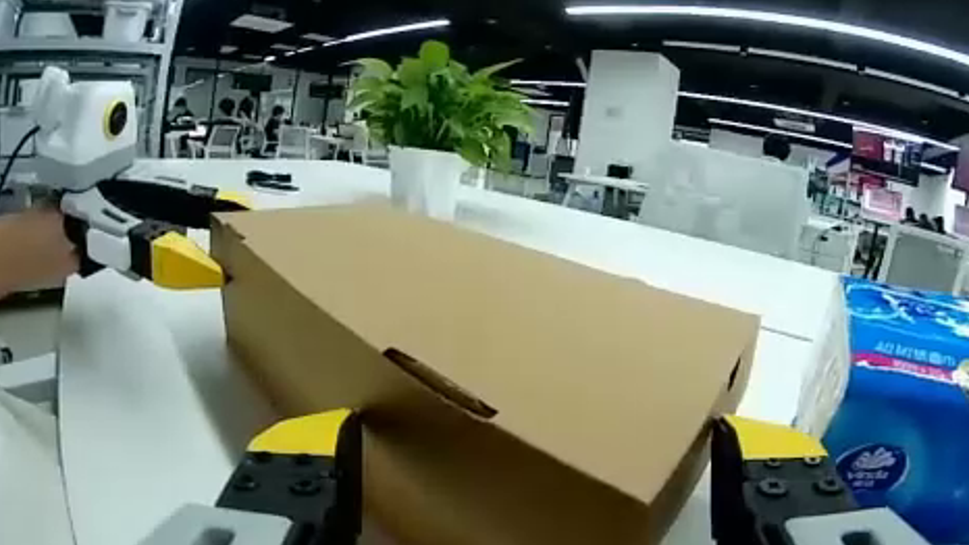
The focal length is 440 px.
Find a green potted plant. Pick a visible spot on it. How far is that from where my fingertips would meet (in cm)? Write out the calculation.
Where the fingertips would meet: pixel (557, 403), depth: about 12.8 cm
Green potted plant: pixel (441, 117), depth: about 77.6 cm
Forward = object depth - fingertip depth = 77.6 - 12.8 = 64.8 cm
Right of the fingertips: about -15.6 cm
Down from the fingertips: about -25.0 cm
Straight-line distance = sqrt(forward^2 + right^2 + down^2) = sqrt(64.8^2 + (-15.6)^2 + (-25.0)^2) = 71.2 cm
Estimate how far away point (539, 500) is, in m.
0.080
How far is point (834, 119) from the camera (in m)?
4.214
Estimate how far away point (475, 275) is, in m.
0.189
